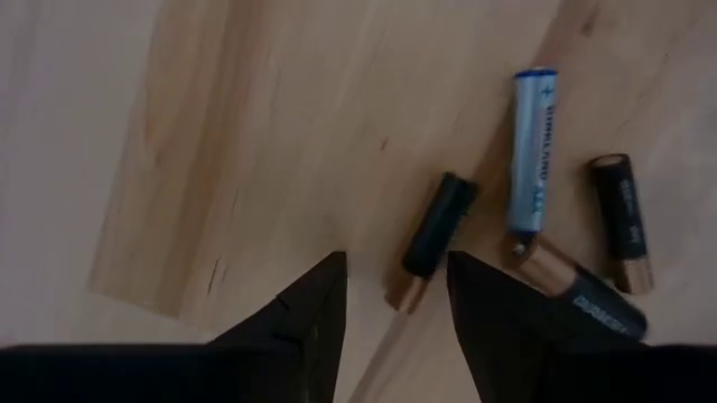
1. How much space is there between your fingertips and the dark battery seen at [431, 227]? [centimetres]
The dark battery seen at [431, 227] is 1.8 cm away.
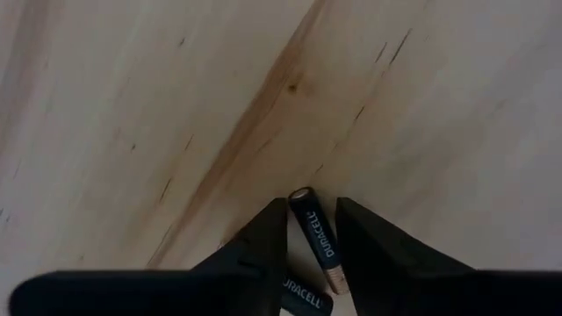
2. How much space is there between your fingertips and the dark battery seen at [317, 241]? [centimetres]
The dark battery seen at [317, 241] is 1.4 cm away.
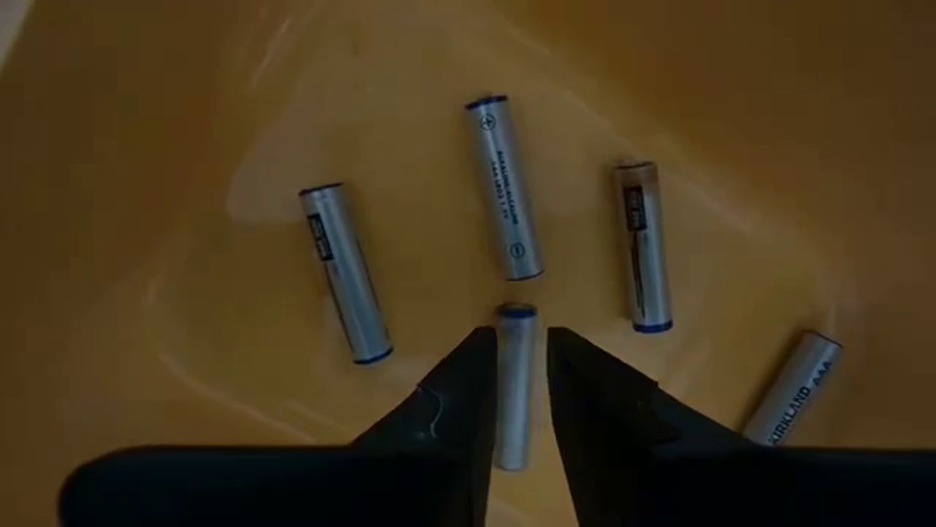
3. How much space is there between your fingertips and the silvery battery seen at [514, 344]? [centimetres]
The silvery battery seen at [514, 344] is 1.6 cm away.
